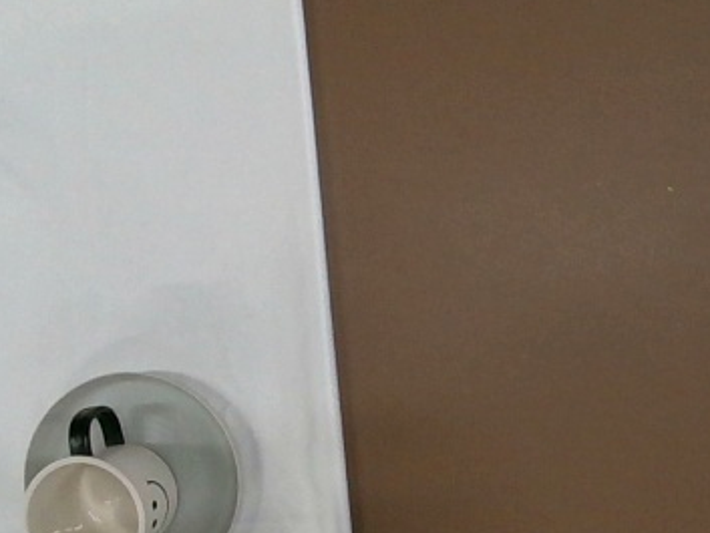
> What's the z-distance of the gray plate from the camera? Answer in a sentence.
The scene depth at the gray plate is 65 centimetres.
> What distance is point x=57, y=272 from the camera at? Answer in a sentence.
In this image, the depth of point x=57, y=272 is roughly 69 centimetres.
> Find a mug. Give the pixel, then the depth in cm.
x=99, y=509, 66 centimetres
